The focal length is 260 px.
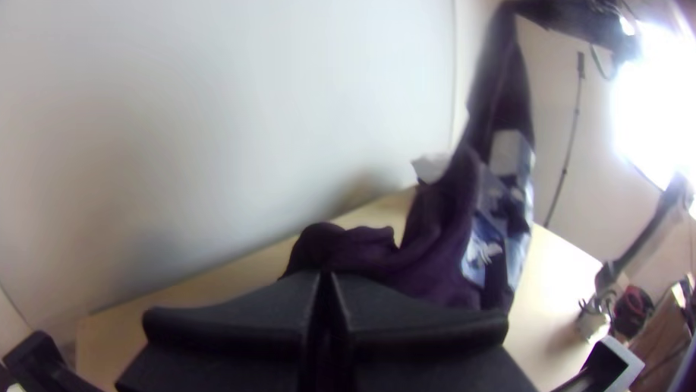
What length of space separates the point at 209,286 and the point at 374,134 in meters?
0.661

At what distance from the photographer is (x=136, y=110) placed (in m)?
0.389

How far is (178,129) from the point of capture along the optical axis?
469 mm

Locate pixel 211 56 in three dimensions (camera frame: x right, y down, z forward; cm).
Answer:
(-28.6, -30.6, 45.1)

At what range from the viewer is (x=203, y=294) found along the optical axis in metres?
0.461

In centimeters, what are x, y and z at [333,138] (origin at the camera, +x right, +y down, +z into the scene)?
(-4.1, -16.7, 75.2)

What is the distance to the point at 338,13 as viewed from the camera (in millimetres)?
589

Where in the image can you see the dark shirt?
[442, 245]

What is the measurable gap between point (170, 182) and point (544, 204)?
1.737 m

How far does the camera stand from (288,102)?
61.9 centimetres

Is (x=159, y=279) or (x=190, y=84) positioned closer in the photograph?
(x=190, y=84)

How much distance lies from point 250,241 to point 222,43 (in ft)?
1.738

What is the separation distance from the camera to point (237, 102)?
0.537m

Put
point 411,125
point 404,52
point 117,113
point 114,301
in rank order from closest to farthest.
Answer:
point 117,113
point 114,301
point 404,52
point 411,125

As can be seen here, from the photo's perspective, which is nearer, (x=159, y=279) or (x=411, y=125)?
(x=159, y=279)

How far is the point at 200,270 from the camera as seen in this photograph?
0.624 metres

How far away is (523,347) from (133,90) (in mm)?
909

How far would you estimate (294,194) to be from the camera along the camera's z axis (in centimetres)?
74.0
